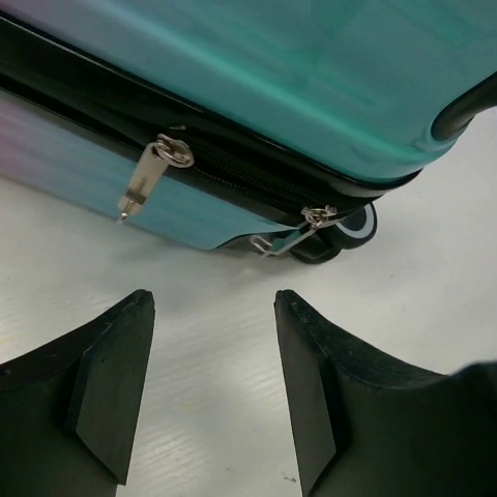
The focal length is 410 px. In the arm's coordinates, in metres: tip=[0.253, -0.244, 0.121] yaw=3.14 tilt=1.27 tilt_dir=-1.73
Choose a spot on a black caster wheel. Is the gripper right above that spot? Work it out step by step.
Black caster wheel: at (355, 230)
Spot straight below the gripper: (137, 338)
Offset right in the image ≈ 0.128 m
Offset up in the image ≈ 0.070 m
Image right, in the arm's axes = (cos(yaw), sin(yaw)) = (cos(3.14), sin(3.14)) = (-1.000, 0.002)
Image up, in the arm's axes = (-sin(yaw), cos(yaw)) = (-0.002, -1.000)
Move = offset right * image right + offset up * image up = 0.128 * (-1.000, 0.002) + 0.070 * (-0.002, -1.000) = (-0.128, -0.070) m
Target = tip + move = (0.253, -0.244) + (-0.128, -0.070) = (0.125, -0.314) m
Length of the move = sqrt((-0.128)^2 + (-0.070)^2) = 0.146 m
Lined up (within 0.02 m)? 0.146 >= 0.02, so no
